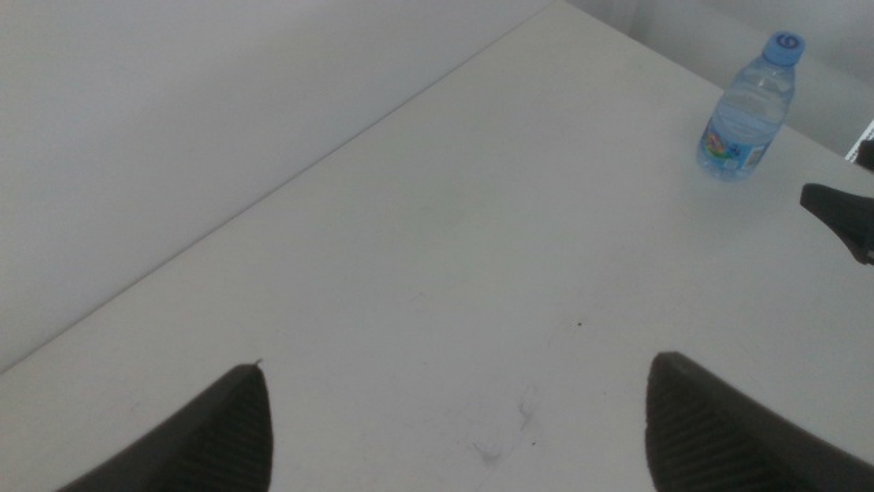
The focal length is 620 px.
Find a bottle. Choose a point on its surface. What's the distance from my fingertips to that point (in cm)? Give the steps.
Where the fingertips would meet: pixel (457, 407), depth ≈ 11.9 cm
Bottle: pixel (750, 111), depth ≈ 56.8 cm
Ahead = object depth - fingertip depth = 56.8 - 11.9 = 44.9 cm
Right of the fingertips ≈ 28.3 cm
Down from the fingertips ≈ -15.4 cm
Straight-line distance = √(ahead² + right² + down²) = √(44.9² + 28.3² + (-15.4)²) = 55.3 cm
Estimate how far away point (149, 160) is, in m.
0.56
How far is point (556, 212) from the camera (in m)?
0.66
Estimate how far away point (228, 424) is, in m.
0.10
